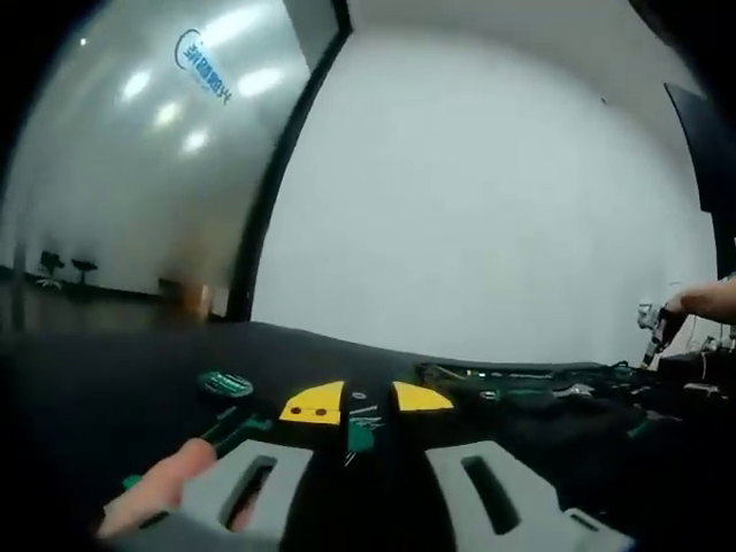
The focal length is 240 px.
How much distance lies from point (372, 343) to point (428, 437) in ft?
2.011

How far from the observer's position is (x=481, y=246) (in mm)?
672

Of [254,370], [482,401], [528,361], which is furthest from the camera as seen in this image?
[528,361]

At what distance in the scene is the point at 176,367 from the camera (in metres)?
0.185

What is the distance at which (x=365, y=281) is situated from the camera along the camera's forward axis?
2.244 feet

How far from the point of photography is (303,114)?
76.4 centimetres

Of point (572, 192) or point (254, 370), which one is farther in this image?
point (572, 192)

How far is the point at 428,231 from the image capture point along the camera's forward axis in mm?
689

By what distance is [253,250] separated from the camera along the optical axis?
70.2 centimetres

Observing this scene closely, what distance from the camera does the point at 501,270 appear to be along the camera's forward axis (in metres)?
0.658

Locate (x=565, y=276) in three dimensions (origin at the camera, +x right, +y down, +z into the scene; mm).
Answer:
(651, 3, 635)

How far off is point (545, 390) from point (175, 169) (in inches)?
29.81

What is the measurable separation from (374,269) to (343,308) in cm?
14.0

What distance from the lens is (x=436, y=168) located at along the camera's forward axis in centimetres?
71.2

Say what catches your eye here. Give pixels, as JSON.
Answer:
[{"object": "blue logo", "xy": [206, 64]}]

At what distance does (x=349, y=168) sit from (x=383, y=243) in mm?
278

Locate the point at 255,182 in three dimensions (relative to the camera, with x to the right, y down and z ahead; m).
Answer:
(-0.370, -0.296, 0.670)

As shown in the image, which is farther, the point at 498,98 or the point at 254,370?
the point at 498,98
